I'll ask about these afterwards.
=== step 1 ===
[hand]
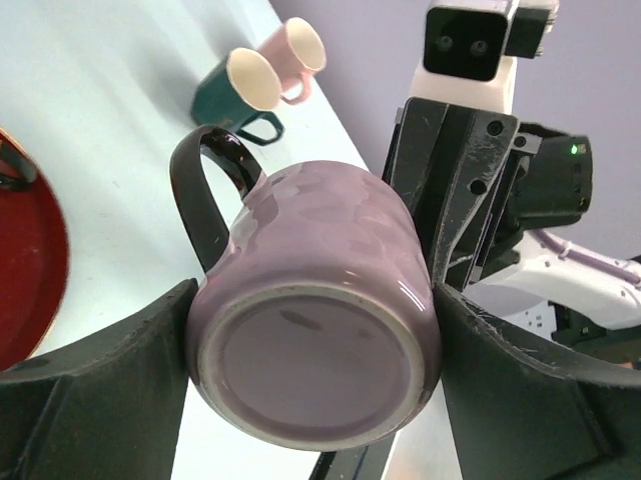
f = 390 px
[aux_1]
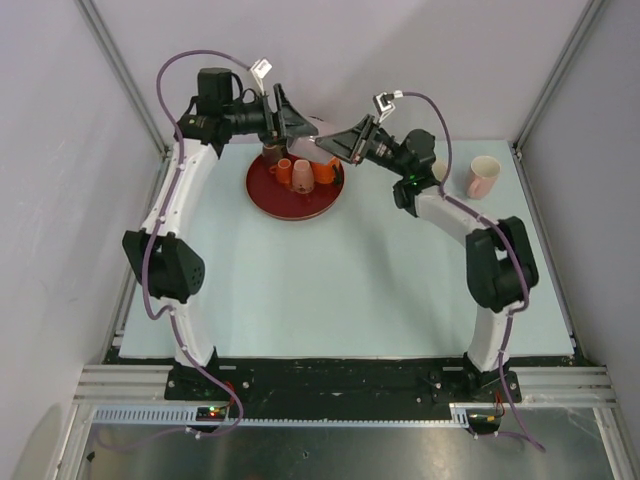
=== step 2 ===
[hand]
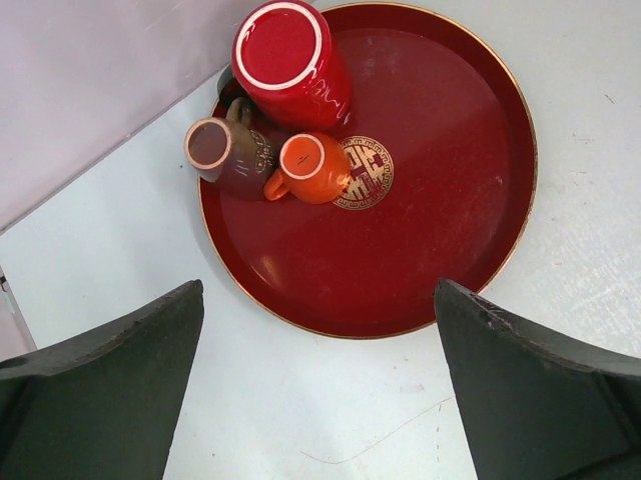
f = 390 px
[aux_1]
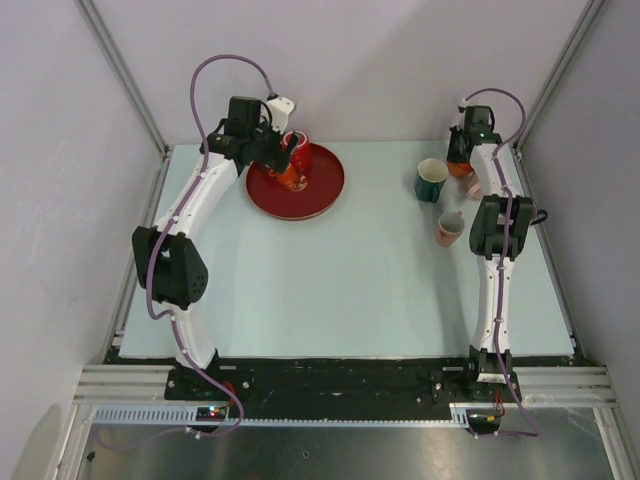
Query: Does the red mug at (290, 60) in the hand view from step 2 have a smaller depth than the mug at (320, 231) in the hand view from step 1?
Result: No.
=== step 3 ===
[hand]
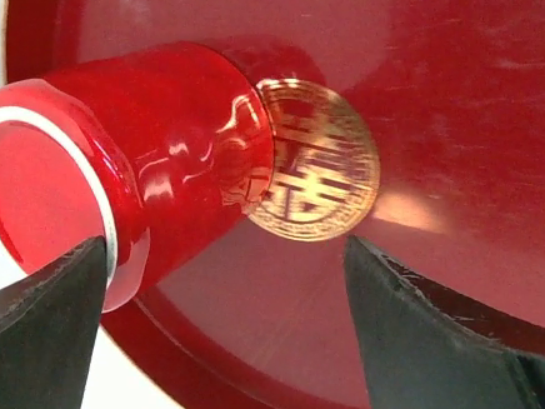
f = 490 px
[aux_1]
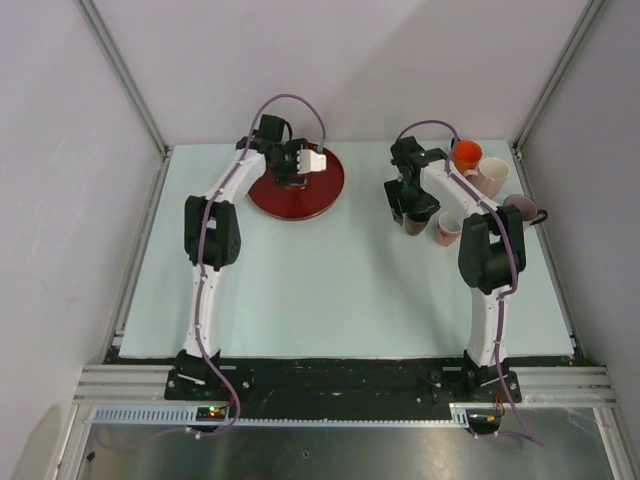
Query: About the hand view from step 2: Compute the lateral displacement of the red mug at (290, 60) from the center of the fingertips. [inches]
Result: 0.9 left
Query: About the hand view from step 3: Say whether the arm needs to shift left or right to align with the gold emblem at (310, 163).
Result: right
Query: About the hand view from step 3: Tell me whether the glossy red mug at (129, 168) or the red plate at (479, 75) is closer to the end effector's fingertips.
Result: glossy red mug
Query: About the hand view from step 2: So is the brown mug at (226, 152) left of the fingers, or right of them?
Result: left
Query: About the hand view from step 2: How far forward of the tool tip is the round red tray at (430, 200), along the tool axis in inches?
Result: 6.8
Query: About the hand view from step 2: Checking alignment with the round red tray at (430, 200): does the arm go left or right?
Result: right
